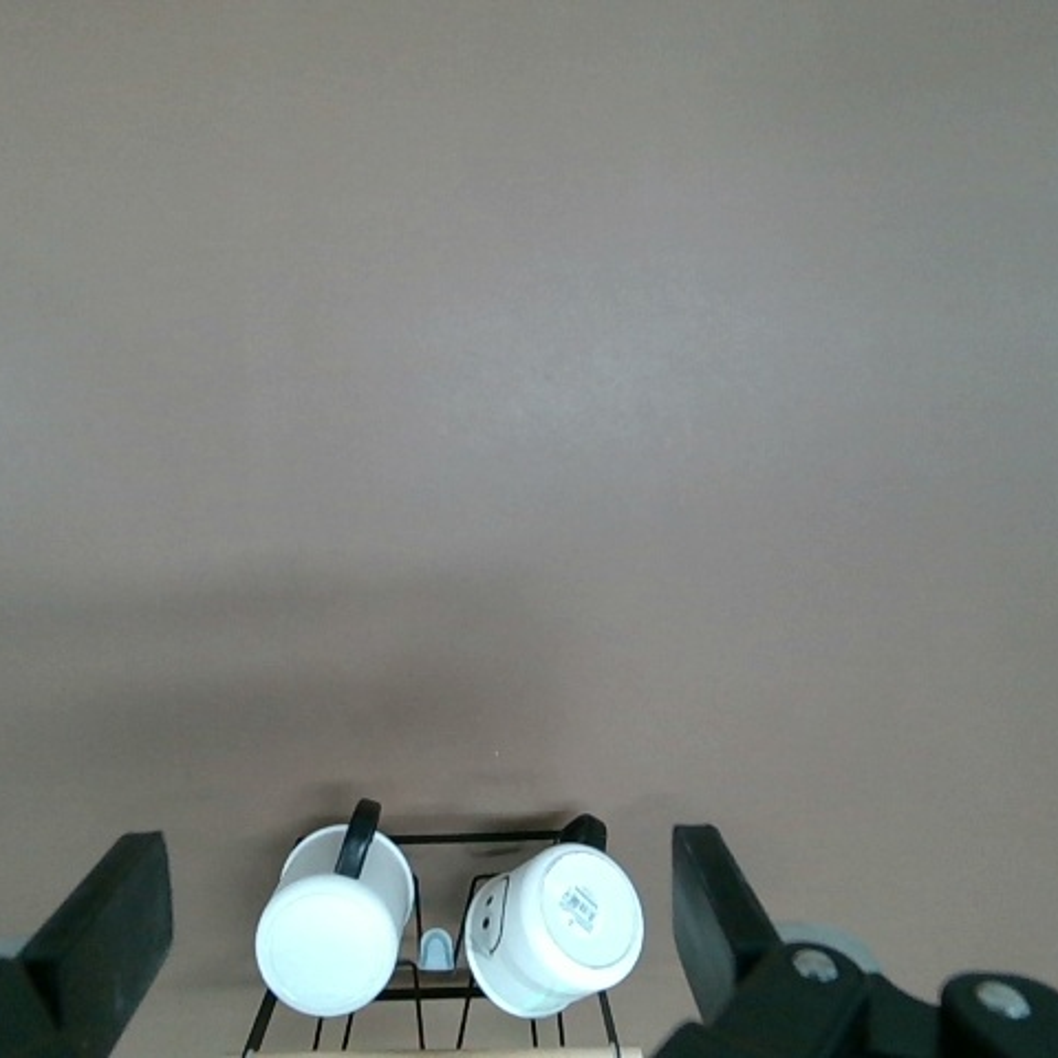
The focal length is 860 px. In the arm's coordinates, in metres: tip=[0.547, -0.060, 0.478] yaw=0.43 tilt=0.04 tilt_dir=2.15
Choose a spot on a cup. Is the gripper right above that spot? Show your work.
Cup: at (554, 926)
Where the gripper would land: (463, 563)
Gap right in the image ≈ 0.056 m
Gap up in the image ≈ -0.209 m
Image right, in the arm's axes = (cos(yaw), sin(yaw)) = (cos(0.43), sin(0.43)) = (0.909, 0.417)
Image up, in the arm's axes = (-sin(yaw), cos(yaw)) = (-0.417, 0.909)
Move = gap right · image right + gap up · image up = 0.056 · (0.909, 0.417) + (-0.209) · (-0.417, 0.909) = (0.138, -0.167) m
Target = tip + move = (0.547, -0.060) + (0.138, -0.167) = (0.685, -0.227) m
Distance to move = √(0.138² + (-0.167)²) = 0.217 m
Lined up (within 0.02 m)? 0.217 ≥ 0.02, so no
